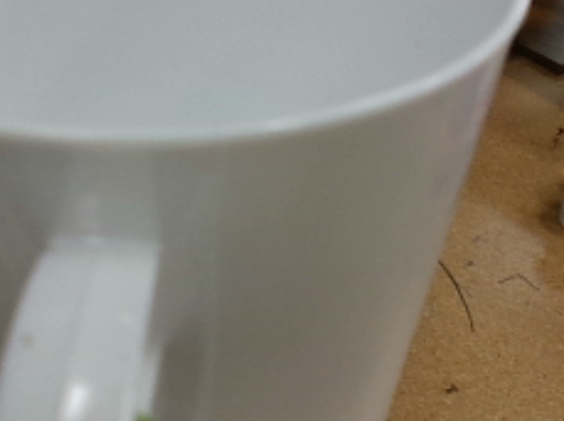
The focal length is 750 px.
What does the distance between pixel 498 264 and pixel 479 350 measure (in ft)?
0.294

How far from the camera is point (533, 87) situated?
2.514 feet

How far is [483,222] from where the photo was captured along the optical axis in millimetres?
575

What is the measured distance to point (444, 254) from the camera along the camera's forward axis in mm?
541

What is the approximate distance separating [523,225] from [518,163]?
0.090 m

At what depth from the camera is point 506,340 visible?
477 millimetres

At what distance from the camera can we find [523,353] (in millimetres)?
469

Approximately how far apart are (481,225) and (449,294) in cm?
8.8

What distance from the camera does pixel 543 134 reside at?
2.271ft

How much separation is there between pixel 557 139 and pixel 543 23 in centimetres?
25.3

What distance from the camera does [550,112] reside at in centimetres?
72.7

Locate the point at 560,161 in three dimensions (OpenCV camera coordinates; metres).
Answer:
(0.242, -0.043, 0.656)

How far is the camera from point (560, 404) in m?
0.440

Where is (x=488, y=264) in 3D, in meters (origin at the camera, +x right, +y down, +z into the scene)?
(0.147, 0.038, 0.536)

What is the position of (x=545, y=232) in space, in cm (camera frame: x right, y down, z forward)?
(19.9, 1.7, 57.1)

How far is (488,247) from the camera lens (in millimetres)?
552
